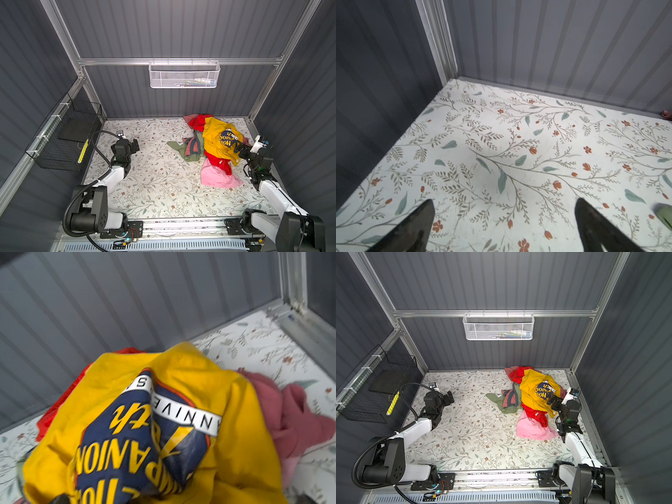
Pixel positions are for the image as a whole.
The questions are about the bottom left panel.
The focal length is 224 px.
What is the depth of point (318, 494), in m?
0.231
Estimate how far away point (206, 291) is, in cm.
47.6
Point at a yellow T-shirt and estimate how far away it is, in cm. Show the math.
Pixel: (220, 460)
Edge pixels: (25, 463), (279, 463)
Size in the image = 279 - 25 = 254 px
True size ≈ 28.1 cm
Distance from the camera = focal length · true size / size in the image = 224 · 28.1 / 254 = 24.8 cm
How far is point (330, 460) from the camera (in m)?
0.247
